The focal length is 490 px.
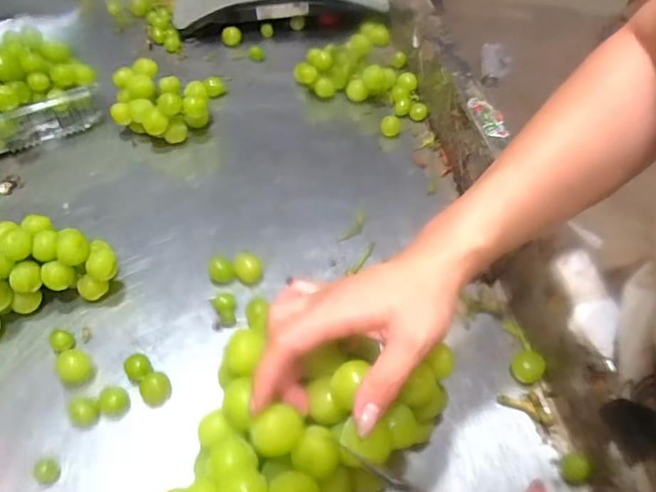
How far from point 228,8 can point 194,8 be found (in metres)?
0.050

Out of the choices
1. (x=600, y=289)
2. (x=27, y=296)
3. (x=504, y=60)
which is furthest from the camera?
(x=504, y=60)

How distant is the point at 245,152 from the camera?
588 mm

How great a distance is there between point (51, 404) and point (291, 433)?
0.769 ft

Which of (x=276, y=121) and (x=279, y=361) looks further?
(x=276, y=121)

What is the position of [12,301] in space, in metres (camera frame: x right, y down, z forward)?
(-0.272, 0.048, 0.422)

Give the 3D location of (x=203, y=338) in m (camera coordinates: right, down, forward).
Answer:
(-0.112, 0.082, 0.438)

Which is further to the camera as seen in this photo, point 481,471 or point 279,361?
point 481,471

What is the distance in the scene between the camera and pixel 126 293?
0.462 meters

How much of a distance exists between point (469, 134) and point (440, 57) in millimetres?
139

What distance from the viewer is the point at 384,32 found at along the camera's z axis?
0.775 metres

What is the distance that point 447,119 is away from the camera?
56.9 centimetres

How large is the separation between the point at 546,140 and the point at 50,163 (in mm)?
527

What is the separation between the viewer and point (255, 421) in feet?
0.906

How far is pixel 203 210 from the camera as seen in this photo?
53.6 cm

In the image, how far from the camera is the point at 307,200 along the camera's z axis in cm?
54.5

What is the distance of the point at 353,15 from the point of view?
777mm

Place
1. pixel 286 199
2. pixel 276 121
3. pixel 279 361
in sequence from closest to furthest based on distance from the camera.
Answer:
pixel 279 361 < pixel 286 199 < pixel 276 121

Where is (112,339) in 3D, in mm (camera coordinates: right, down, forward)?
(-190, 82, 430)

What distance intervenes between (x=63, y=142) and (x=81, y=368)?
12.19 inches

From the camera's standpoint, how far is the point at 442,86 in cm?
58.4

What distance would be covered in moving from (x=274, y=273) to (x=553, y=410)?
272mm

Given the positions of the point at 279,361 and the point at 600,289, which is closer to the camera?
the point at 279,361
